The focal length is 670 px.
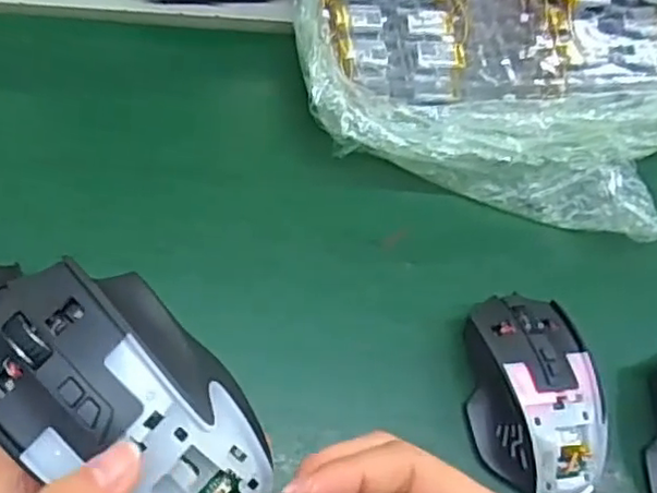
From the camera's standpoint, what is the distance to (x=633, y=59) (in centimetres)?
49.5

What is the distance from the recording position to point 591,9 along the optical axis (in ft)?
1.66

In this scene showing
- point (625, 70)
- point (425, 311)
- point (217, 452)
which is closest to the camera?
point (217, 452)

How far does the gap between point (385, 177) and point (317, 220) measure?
5.7cm

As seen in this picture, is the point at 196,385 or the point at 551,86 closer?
the point at 196,385

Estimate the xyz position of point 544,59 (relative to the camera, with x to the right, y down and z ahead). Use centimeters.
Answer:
(13.9, -12.4, 48.6)

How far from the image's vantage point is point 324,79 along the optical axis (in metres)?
0.43

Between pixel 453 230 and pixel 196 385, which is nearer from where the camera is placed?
pixel 196 385

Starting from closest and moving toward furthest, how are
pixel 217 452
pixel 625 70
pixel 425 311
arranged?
pixel 217 452
pixel 425 311
pixel 625 70

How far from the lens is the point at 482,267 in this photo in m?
0.47

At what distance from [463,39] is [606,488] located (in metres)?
0.30

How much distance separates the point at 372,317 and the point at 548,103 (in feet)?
0.60

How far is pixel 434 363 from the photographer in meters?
0.43

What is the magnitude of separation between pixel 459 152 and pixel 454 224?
0.06 m

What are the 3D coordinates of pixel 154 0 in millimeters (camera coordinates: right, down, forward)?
(-127, -180, 478)

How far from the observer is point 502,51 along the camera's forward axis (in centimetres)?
48.8

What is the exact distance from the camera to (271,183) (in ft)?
1.53

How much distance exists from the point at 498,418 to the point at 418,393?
0.146 ft

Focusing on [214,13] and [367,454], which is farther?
[214,13]

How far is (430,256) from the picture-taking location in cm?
45.2

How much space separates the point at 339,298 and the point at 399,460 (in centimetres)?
21.8

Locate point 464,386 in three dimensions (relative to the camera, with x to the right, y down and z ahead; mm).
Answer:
(79, 84, 426)

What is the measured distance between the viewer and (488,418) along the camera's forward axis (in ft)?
1.35
